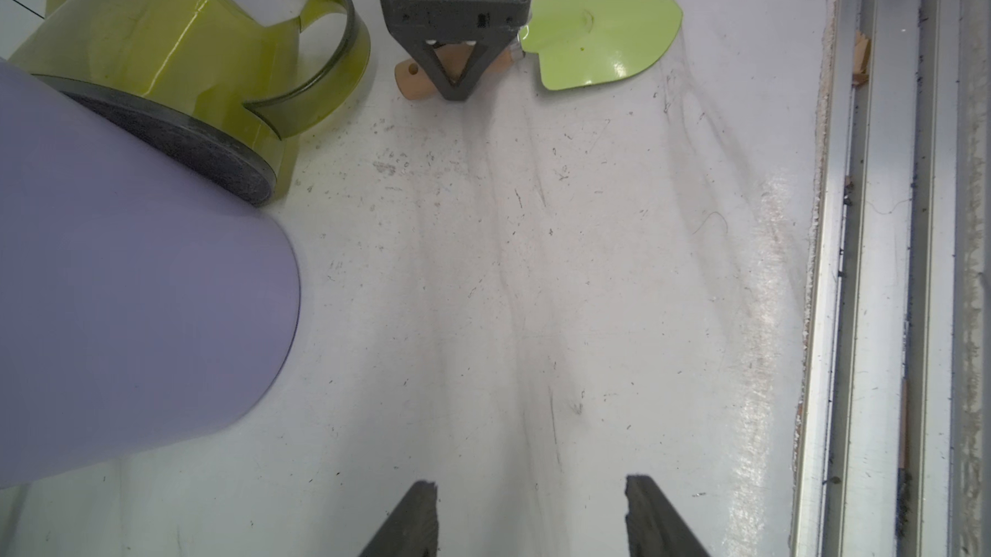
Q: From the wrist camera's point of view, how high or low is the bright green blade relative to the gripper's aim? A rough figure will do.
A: 115 mm up.
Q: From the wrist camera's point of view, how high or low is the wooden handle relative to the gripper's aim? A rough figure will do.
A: 86 mm up.
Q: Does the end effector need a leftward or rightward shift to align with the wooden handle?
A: Left.
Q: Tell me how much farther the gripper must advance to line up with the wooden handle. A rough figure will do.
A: About 213 mm.
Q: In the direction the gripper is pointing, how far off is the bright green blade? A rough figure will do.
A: About 216 mm.
